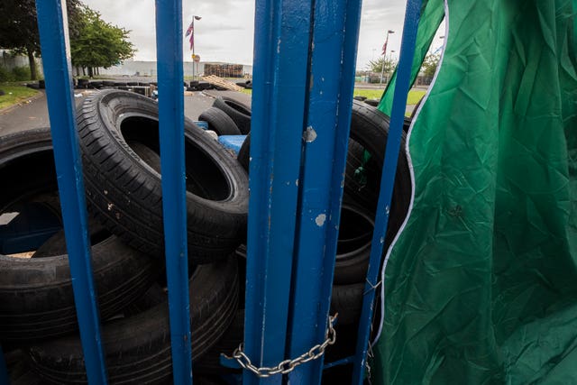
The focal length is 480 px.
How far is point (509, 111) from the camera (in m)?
1.458
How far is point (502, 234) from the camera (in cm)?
150.3
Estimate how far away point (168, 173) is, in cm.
127.4
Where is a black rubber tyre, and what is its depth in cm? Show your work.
Position in the image: (141, 180)
Edges: (77, 115), (240, 242)
Size in pixels = sqrt((240 - 77)^2 + (242 - 115)^2) = 207 px
Real size ≈ 60.0 cm
Depth = focal length * real size / size in pixels = 480 * 60.0 / 207 = 139.1 cm
